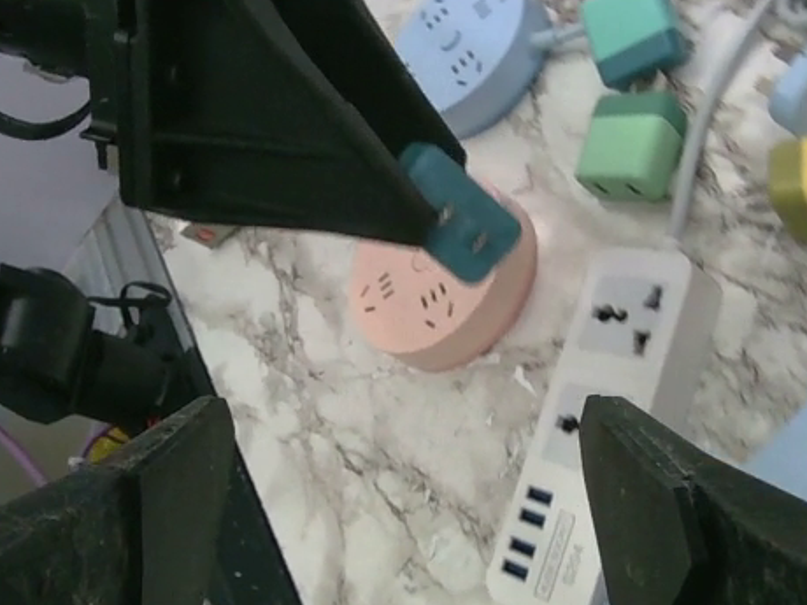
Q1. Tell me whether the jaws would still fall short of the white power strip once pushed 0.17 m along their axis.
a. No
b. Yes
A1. a

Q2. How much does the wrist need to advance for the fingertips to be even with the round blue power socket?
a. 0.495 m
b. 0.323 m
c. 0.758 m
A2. b

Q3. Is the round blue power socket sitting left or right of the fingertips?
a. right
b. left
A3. a

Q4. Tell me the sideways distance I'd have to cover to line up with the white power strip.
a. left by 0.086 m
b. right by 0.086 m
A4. b

